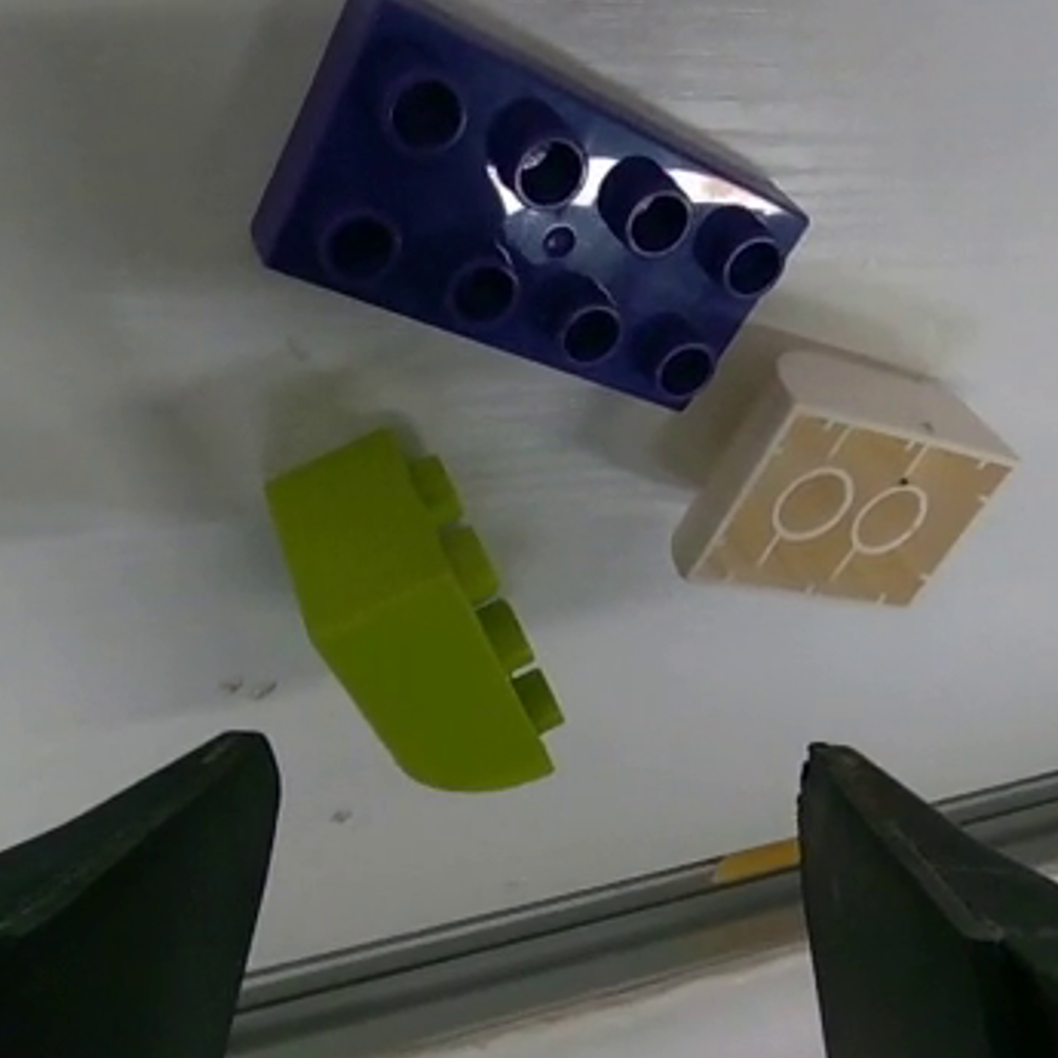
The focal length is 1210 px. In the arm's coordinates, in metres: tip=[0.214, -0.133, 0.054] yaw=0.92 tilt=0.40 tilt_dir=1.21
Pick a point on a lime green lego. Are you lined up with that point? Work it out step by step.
Lime green lego: at (397, 581)
Where the gripper would land: (481, 680)
Error right in the image ≈ -0.009 m
Error up in the image ≈ 0.018 m
Image right, in the arm's axes = (cos(yaw), sin(yaw)) = (cos(0.92), sin(0.92)) = (0.606, 0.796)
Image up, in the arm's axes = (-sin(yaw), cos(yaw)) = (-0.796, 0.606)
Move = error right × image right + error up × image up = -0.009 × (0.606, 0.796) + 0.018 × (-0.796, 0.606) = (-0.020, 0.004) m
Target = tip + move = (0.214, -0.133) + (-0.020, 0.004) = (0.194, -0.129) m
Distance to move = √((-0.020)² + 0.004²) = 0.02040 m
Lined up (within 0.02 m)? 0.02040 ≥ 0.02, so no
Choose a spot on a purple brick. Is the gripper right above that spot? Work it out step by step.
Purple brick: at (458, 188)
Where the gripper would land: (481, 680)
Error right in the image ≈ 0.006 m
Error up in the image ≈ 0.058 m
Image right, in the arm's axes = (cos(yaw), sin(yaw)) = (cos(0.92), sin(0.92)) = (0.606, 0.796)
Image up, in the arm's axes = (-sin(yaw), cos(yaw)) = (-0.796, 0.606)
Move = error right × image right + error up × image up = 0.006 × (0.606, 0.796) + 0.058 × (-0.796, 0.606) = (-0.043, 0.040) m
Target = tip + move = (0.214, -0.133) + (-0.043, 0.040) = (0.171, -0.093) m
Distance to move = √((-0.043)² + 0.040²) = 0.059 m
Lined up (within 0.02 m)? 0.059 ≥ 0.02, so no
